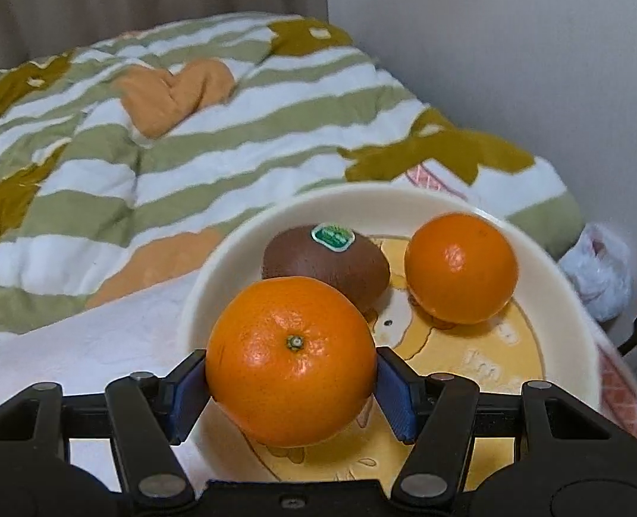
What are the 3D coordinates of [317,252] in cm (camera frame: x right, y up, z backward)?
(-0.1, 0.3, -20.6)

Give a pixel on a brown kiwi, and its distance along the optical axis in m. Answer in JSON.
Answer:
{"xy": [330, 260], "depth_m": 0.206}

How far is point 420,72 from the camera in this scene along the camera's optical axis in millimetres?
920

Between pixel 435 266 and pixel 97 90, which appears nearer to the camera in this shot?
pixel 435 266

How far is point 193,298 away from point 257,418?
9.0 cm

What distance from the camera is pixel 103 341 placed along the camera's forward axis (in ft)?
0.727

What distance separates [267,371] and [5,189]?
2.038 feet

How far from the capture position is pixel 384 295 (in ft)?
0.792

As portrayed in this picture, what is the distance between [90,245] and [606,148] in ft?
2.449

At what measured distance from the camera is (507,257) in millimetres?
211

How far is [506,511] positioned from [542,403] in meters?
0.043

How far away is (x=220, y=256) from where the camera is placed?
21.7cm

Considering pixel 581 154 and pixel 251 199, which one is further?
pixel 581 154

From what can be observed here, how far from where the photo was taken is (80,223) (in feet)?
1.571

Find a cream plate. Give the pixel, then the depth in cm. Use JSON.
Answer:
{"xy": [565, 314], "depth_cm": 20.7}

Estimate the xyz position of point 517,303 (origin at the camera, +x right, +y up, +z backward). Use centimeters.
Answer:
(11.4, -2.6, -23.5)

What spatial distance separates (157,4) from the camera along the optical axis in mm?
1055

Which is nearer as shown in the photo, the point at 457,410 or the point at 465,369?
the point at 457,410

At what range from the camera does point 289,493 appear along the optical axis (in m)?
0.062
